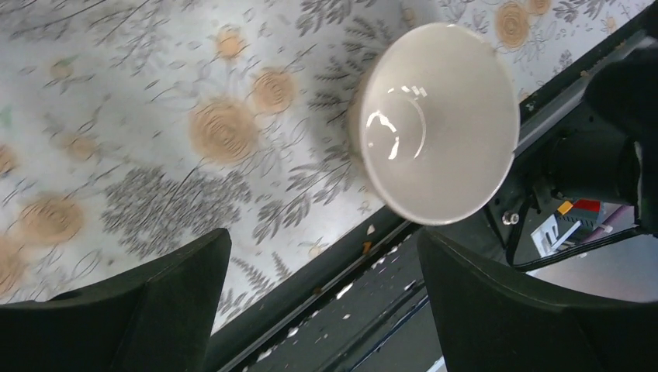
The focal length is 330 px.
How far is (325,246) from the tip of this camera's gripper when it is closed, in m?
0.10

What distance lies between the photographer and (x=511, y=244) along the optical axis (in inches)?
12.20

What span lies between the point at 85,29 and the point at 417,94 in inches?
8.24

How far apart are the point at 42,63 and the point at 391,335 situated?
0.29 m

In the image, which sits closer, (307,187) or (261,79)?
(261,79)

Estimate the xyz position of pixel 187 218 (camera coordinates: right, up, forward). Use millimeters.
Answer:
(-90, -18, 208)

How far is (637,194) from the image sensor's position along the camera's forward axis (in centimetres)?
25.5

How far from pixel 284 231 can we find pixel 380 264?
3.32 inches

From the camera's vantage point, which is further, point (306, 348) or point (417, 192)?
point (306, 348)

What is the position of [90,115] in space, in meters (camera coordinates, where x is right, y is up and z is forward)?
(-0.133, 0.041, 0.182)

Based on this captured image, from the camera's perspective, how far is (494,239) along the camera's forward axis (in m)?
0.31

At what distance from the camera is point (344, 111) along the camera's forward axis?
0.781 feet

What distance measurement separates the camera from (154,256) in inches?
8.01

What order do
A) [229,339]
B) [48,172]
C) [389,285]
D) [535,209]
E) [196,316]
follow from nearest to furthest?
[196,316] < [48,172] < [229,339] < [389,285] < [535,209]

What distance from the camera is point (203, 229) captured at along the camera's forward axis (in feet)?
0.70

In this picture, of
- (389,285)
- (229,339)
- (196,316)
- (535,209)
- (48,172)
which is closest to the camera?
(196,316)

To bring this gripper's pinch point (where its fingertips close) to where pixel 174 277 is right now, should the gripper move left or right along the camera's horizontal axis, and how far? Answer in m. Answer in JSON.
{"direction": "left", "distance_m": 0.042}

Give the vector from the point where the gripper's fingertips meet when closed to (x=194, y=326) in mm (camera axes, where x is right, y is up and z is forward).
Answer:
(-42, -25, -43)

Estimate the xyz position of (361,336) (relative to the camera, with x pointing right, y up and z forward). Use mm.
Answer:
(25, -118, 266)

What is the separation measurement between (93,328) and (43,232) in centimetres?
16.5

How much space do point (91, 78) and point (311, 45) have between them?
0.428ft

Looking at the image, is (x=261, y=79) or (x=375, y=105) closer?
(x=261, y=79)

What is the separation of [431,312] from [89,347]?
0.897 feet

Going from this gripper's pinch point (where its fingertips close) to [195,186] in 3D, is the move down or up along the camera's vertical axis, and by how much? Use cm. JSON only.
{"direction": "up", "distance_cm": 2.1}

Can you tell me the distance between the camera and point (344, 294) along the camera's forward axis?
25.7 cm

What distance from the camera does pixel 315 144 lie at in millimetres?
233

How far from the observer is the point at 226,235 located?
0.466 ft
